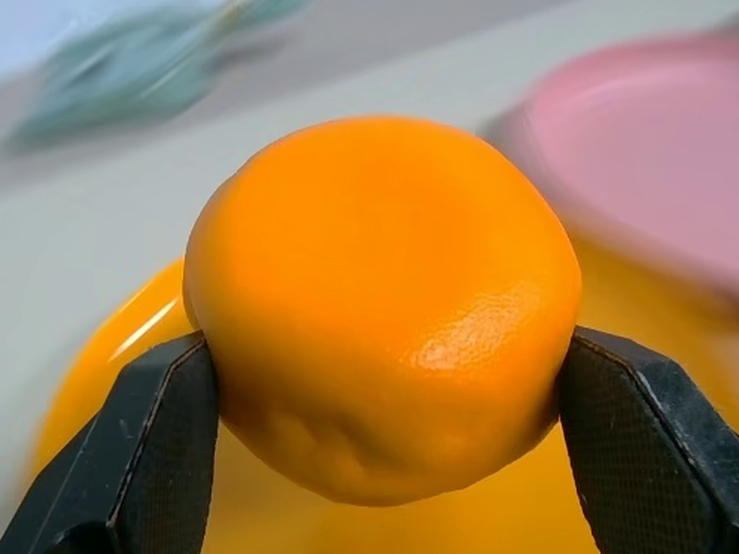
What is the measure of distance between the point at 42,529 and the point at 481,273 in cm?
6.4

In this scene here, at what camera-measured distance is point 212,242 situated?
9.3cm

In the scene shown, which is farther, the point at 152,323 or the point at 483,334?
the point at 152,323

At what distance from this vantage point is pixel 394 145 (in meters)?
0.104

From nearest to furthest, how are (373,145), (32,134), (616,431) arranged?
(616,431) → (373,145) → (32,134)

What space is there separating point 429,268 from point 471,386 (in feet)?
0.060

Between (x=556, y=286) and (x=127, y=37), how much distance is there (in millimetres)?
438

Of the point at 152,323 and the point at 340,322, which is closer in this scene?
the point at 340,322

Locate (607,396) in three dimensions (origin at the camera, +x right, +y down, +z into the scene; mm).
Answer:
(32, 16, 81)

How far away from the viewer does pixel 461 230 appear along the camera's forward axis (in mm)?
91

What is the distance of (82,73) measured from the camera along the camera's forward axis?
1.308 ft

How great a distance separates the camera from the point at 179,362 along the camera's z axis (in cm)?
8.1

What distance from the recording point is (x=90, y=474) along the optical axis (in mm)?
61

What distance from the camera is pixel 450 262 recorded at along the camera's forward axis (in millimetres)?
88

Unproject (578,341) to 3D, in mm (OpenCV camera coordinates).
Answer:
(32, 10, 91)

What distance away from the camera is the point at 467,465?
0.277 feet

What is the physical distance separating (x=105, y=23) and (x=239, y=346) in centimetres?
47.4

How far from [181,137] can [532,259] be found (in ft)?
0.977

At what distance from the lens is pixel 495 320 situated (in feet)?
0.275

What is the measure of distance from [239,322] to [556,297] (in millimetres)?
47

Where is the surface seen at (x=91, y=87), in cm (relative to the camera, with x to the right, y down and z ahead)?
(-18.4, -12.6, 37.9)

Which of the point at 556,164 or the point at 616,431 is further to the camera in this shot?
the point at 556,164

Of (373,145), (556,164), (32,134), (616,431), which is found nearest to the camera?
(616,431)
